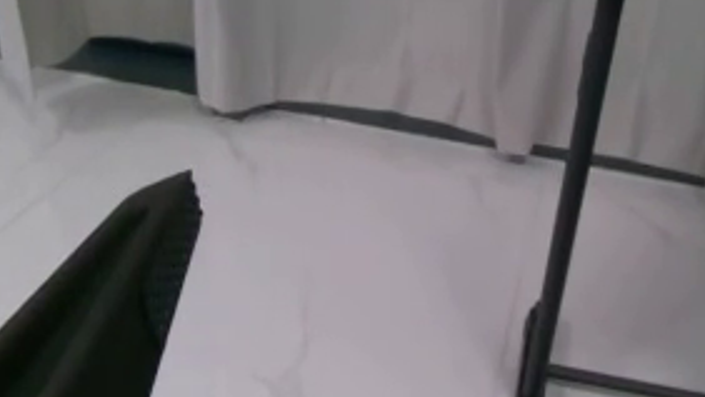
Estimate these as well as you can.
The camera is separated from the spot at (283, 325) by 117.0 cm.
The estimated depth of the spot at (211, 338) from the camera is 114.6 cm.
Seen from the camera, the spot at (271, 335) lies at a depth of 115.4 cm.
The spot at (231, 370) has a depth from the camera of 109.1 cm.
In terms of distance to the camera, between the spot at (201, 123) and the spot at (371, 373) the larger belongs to the spot at (201, 123).
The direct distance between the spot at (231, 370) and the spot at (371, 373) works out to 18.4 cm.
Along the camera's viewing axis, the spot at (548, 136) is 159.0 cm out.
